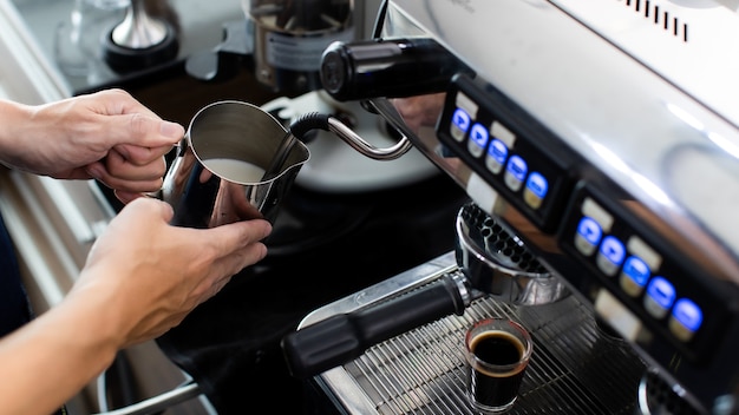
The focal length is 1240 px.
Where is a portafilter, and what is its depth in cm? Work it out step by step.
Position in the image: (432, 300)
Edge pixels: (288, 361), (529, 252)
Apparent size = sqrt((529 - 288)^2 + (361 - 252)^2) = 265 px
True size: about 19.0 cm
Depth = focal length * true size / apparent size = 1240 * 19.0 / 265 = 88.9 cm
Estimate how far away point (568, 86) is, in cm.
78.1
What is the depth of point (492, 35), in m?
0.818
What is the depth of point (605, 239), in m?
0.739
